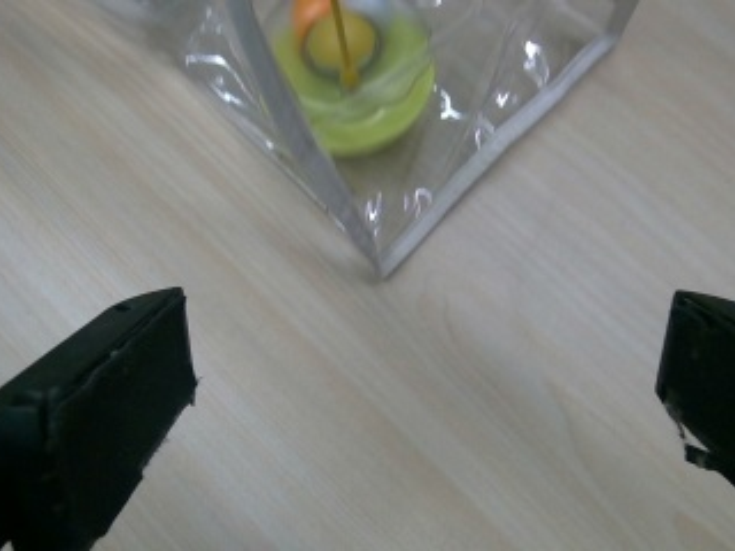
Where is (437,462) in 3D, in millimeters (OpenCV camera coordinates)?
(35, 93, 246)

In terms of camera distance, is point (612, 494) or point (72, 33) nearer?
point (612, 494)

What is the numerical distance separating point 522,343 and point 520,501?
78 mm

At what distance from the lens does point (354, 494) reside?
0.244 m

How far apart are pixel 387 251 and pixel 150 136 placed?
0.489 feet

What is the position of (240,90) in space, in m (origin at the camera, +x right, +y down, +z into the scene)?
(-0.072, -0.105, 0.285)

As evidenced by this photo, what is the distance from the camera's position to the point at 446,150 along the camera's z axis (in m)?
0.273

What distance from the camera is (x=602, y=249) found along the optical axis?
0.872ft

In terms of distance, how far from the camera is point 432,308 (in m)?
0.261

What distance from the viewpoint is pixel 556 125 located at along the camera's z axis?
28.0 centimetres

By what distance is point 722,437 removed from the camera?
7.6 centimetres

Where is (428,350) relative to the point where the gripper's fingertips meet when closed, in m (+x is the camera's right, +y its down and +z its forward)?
(0.020, 0.032, 0.145)

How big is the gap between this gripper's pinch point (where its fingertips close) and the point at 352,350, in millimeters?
150

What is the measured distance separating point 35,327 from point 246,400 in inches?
4.66

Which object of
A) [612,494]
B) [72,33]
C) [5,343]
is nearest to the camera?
[612,494]

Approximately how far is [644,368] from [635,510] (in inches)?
2.75

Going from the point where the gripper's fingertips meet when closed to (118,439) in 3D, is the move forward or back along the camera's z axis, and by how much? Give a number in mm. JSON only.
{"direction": "back", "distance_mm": 41}

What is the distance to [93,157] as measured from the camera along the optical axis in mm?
281

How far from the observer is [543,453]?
24.6 centimetres

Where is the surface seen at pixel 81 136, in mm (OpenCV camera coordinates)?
(-161, -78, 284)

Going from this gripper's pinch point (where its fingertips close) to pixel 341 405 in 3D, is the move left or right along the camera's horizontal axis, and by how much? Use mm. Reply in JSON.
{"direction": "left", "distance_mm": 25}

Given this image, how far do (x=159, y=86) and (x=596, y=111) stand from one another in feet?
0.823

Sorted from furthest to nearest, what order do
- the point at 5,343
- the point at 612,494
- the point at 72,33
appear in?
the point at 72,33, the point at 5,343, the point at 612,494

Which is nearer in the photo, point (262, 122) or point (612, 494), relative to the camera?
point (612, 494)

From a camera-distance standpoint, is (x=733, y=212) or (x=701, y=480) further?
(x=733, y=212)

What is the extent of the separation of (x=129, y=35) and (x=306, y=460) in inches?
10.29

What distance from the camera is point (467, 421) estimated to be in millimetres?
250
